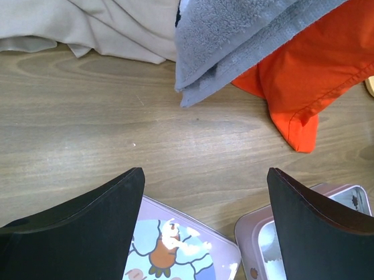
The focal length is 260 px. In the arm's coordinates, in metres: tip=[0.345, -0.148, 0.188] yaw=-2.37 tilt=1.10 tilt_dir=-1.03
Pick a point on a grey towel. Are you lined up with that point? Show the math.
Grey towel: pixel (254, 24)
Spot straight below the gripper: (150, 180)
Offset right in the picture ≈ 0.009 m
Offset up in the picture ≈ 0.069 m
Picture right, in the arm's axes = (cos(yaw), sin(yaw)) = (cos(-2.37), sin(-2.37)) = (-0.717, -0.697)
Picture up, in the arm's axes = (-sin(yaw), cos(yaw)) = (0.697, -0.717)
Move = offset right × picture right + offset up × picture up = 0.009 × (-0.717, -0.697) + 0.069 × (0.697, -0.717) = (0.042, -0.056) m
Goal = tip + move = (0.345, -0.148) + (0.042, -0.056) = (0.387, -0.204) m
Distance to move = √(0.042² + (-0.056)²) = 0.070 m
Lined up (within 0.02 m)? 0.070 ≥ 0.02, so no
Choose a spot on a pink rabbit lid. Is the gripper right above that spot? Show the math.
Pink rabbit lid: pixel (181, 251)
Spot straight below the gripper: (150, 180)
Offset right in the picture ≈ 0.036 m
Offset up in the picture ≈ -0.081 m
Picture right, in the arm's axes = (cos(yaw), sin(yaw)) = (cos(-2.37), sin(-2.37)) = (-0.717, -0.697)
Picture up, in the arm's axes = (-sin(yaw), cos(yaw)) = (0.697, -0.717)
Move = offset right × picture right + offset up × picture up = 0.036 × (-0.717, -0.697) + (-0.081) × (0.697, -0.717) = (-0.082, 0.033) m
Goal = tip + move = (0.345, -0.148) + (-0.082, 0.033) = (0.263, -0.115) m
Distance to move = √((-0.082)² + 0.033²) = 0.088 m
Lined up (within 0.02 m)? 0.088 ≥ 0.02, so no
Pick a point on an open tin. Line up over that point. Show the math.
Open tin: pixel (257, 238)
Spot straight below the gripper: (150, 180)
Offset right in the picture ≈ 0.110 m
Offset up in the picture ≈ -0.065 m
Picture right, in the arm's axes = (cos(yaw), sin(yaw)) = (cos(-2.37), sin(-2.37)) = (-0.717, -0.697)
Picture up, in the arm's axes = (-sin(yaw), cos(yaw)) = (0.697, -0.717)
Move = offset right × picture right + offset up × picture up = 0.110 × (-0.717, -0.697) + (-0.065) × (0.697, -0.717) = (-0.124, -0.030) m
Goal = tip + move = (0.345, -0.148) + (-0.124, -0.030) = (0.221, -0.178) m
Distance to move = √((-0.124)² + (-0.030)²) = 0.128 m
Lined up already (within 0.02 m)? 0.128 ≥ 0.02, so no
